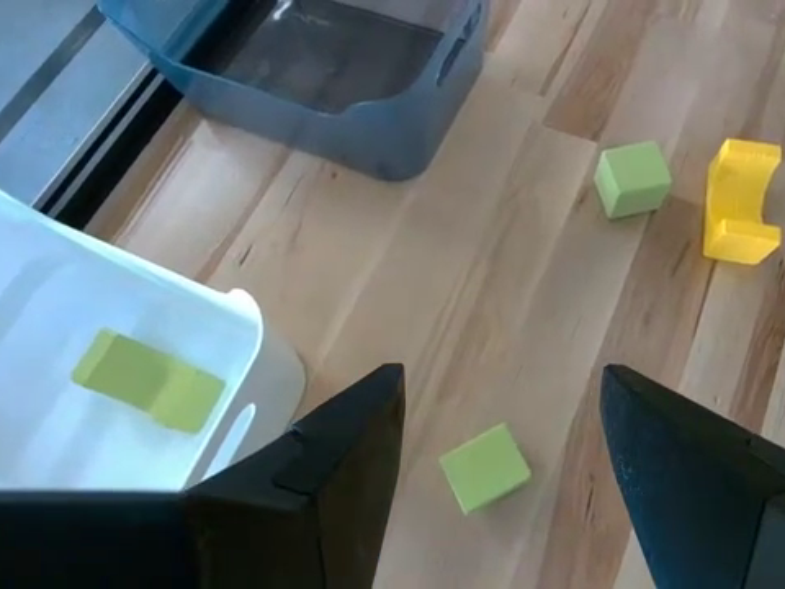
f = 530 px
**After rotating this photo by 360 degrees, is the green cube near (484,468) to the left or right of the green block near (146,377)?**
Right

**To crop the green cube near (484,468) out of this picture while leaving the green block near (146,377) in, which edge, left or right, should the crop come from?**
Right

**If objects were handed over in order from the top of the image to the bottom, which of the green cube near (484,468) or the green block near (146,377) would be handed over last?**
The green cube

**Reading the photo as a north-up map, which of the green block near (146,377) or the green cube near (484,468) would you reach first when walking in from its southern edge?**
The green cube

